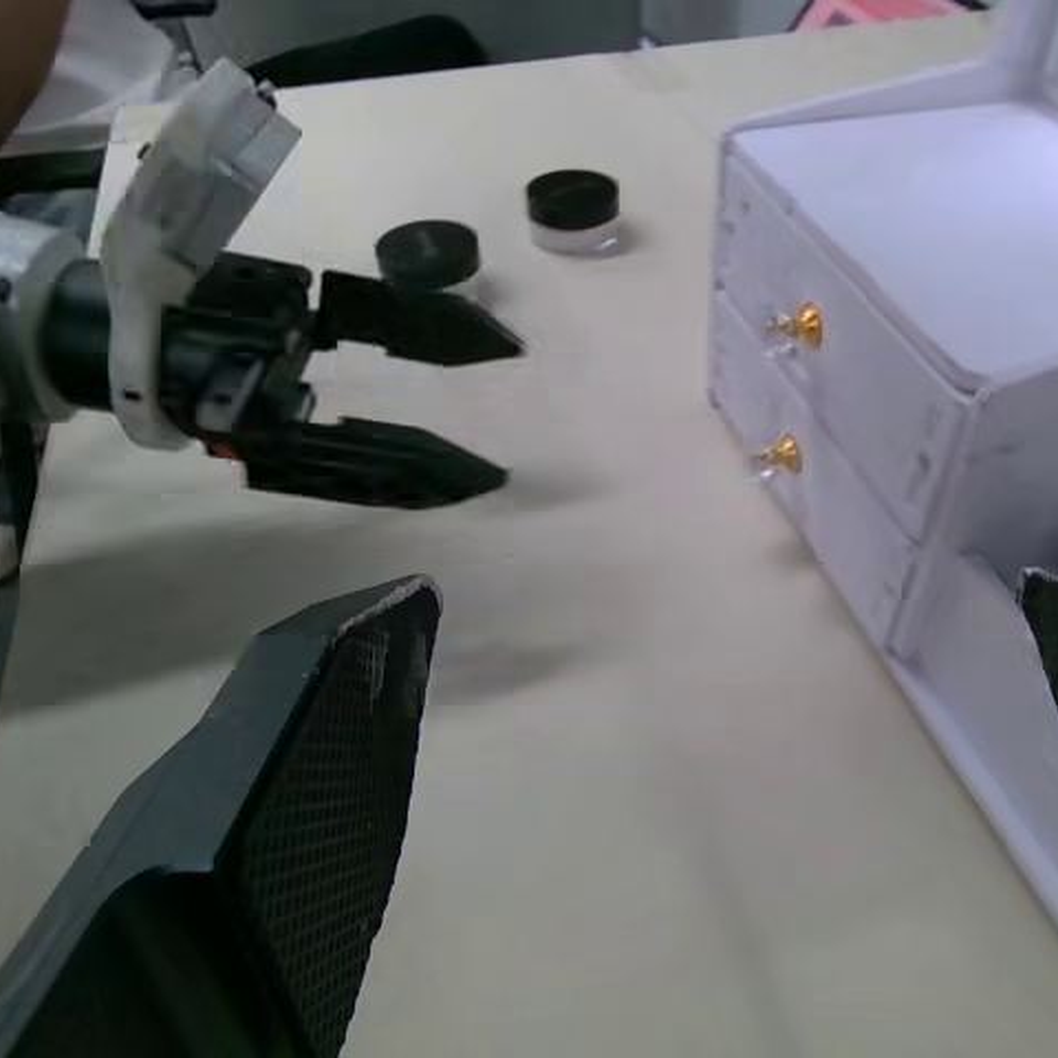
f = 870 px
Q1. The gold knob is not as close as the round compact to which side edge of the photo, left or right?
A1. Left.

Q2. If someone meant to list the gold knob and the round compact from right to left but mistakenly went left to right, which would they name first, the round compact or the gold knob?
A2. The round compact.

